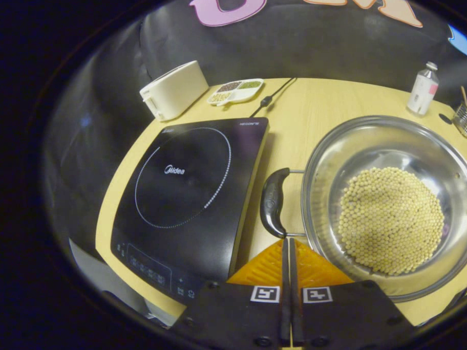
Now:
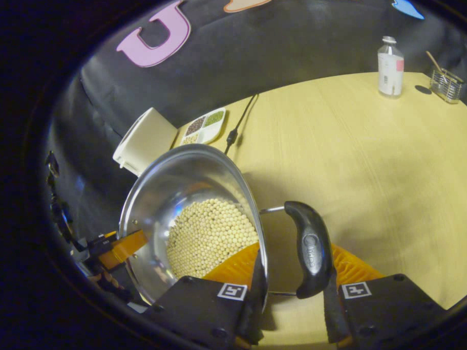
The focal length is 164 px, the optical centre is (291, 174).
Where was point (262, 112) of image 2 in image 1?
[298, 92]
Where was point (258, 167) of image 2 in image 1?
[281, 133]
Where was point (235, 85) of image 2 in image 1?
[280, 63]
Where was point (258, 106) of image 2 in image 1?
[295, 86]
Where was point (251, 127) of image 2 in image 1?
[284, 100]
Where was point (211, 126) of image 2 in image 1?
[245, 90]
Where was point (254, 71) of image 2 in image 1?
[303, 57]
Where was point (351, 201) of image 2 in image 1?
[360, 182]
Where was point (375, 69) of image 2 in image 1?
[409, 87]
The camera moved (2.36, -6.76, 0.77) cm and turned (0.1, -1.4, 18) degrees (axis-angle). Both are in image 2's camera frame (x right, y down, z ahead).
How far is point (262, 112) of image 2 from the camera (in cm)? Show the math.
Match in image 1: (298, 92)
Lens distortion: too large to triangulate
Depth ~ 40.5 cm
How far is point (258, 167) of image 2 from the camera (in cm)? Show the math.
Match in image 1: (281, 133)
Lens distortion: too large to triangulate
Depth ~ 31.3 cm
